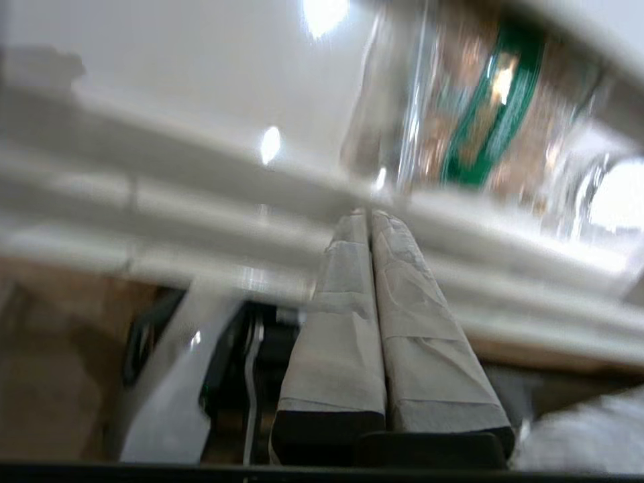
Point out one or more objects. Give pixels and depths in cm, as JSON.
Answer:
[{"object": "snack bag", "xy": [483, 127], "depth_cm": 46.8}]

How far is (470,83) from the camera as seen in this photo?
0.45 metres

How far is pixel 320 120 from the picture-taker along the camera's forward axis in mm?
458

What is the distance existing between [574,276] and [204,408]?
69.9cm

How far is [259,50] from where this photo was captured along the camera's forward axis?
16.15 inches

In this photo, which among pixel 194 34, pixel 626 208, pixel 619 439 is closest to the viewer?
pixel 194 34

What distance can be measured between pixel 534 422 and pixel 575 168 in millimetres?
821

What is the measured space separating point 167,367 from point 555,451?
3.081 feet

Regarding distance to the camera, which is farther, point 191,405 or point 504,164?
point 191,405

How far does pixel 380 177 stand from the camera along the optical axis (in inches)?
19.60

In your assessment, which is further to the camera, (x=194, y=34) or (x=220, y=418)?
(x=220, y=418)

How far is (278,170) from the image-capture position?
46.5 centimetres

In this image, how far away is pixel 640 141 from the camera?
0.63m

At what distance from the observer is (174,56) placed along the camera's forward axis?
0.40 meters

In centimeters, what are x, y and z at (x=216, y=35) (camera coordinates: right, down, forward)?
(-9.4, -18.4, 39.4)

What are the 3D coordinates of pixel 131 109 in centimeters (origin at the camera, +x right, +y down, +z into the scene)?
(-17.8, -12.5, 41.7)

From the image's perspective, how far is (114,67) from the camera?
400mm

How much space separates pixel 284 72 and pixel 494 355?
1.21 meters
